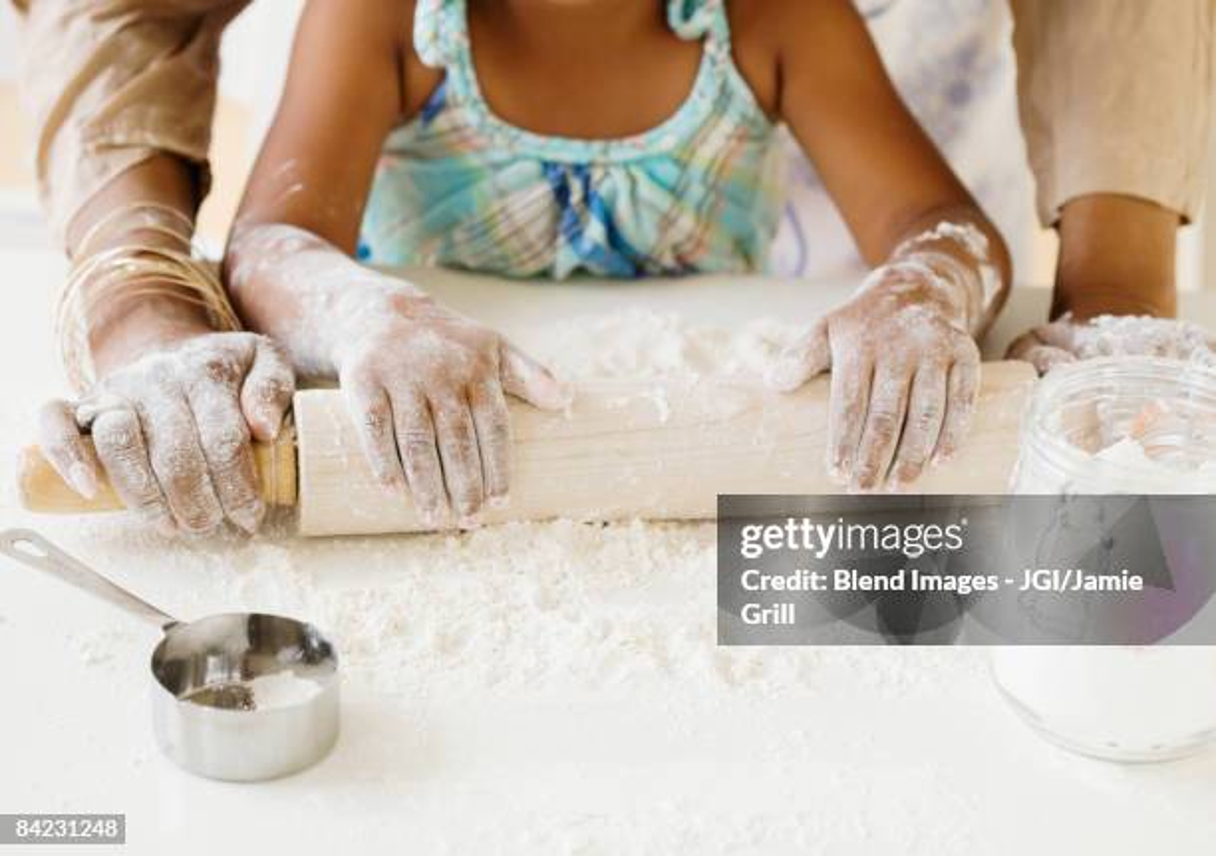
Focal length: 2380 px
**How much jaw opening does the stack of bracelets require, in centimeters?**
6.2 cm

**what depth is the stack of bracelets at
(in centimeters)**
92.1 cm

